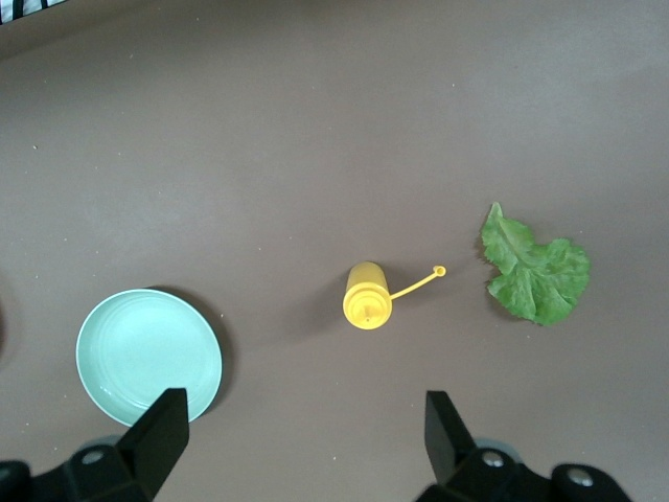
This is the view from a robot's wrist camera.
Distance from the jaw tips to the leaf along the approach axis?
34.5 cm or so.
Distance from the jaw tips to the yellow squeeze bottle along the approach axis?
21.7 cm or so.
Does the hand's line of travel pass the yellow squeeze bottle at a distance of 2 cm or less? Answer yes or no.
no
